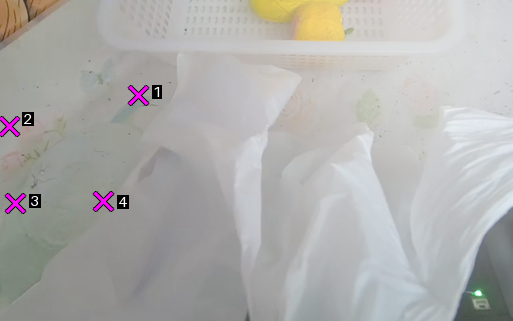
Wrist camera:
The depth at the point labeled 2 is 43.3 cm.
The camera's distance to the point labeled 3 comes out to 41.0 cm.
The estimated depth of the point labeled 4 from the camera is 39.9 cm.
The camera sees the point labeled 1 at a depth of 42.6 cm.
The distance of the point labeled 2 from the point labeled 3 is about 9.0 cm.
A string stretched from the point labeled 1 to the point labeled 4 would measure 11.9 cm.
